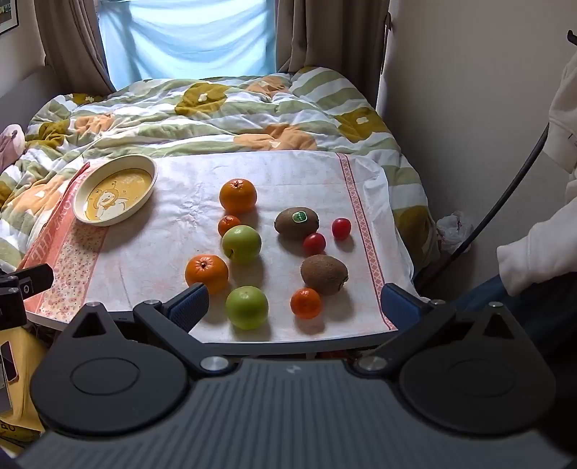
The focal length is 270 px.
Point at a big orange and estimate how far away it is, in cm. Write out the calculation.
Position in the image: (207, 269)
Opposite edges: (186, 265), (228, 280)
Size in pixels = √((228 - 186)² + (280 - 265)²) = 45 px
Real size ≈ 5.8 cm
Depth = focal length × real size / size in pixels = 270 × 5.8 / 45 = 34.8 cm
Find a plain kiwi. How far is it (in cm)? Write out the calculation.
Position in the image: (323, 272)
Opposite edges: (304, 261), (342, 285)
Size in pixels = √((342 - 304)² + (285 - 261)²) = 45 px
Real size ≈ 6.1 cm
Depth = focal length × real size / size in pixels = 270 × 6.1 / 45 = 36.6 cm
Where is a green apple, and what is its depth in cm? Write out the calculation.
Position in the image: (247, 303)
Opposite edges: (225, 307), (268, 307)
Size in pixels = 268 - 225 = 43 px
Real size ≈ 5.0 cm
Depth = focal length × real size / size in pixels = 270 × 5.0 / 43 = 31.4 cm
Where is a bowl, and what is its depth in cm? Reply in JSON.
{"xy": [119, 188], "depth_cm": 47.1}
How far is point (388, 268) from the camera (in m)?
0.373
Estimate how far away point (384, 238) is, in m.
0.398
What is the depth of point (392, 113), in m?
1.290
